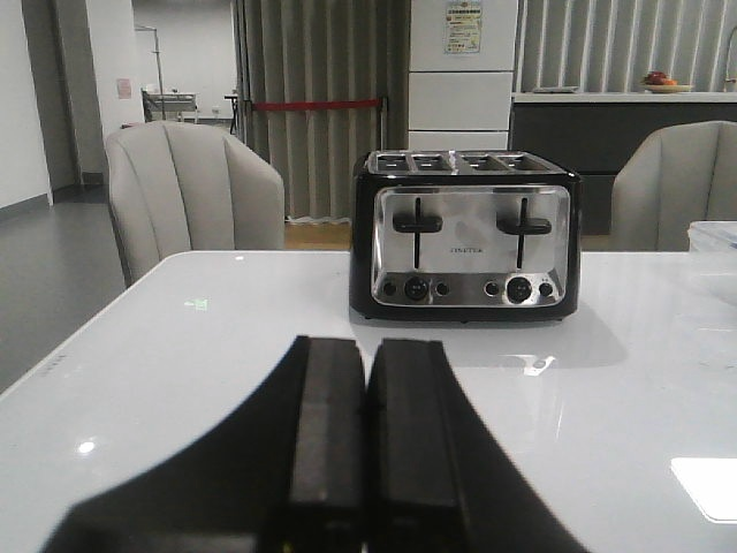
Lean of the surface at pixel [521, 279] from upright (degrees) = 21
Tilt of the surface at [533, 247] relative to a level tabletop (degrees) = 86
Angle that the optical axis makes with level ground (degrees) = 19
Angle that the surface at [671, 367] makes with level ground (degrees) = 0
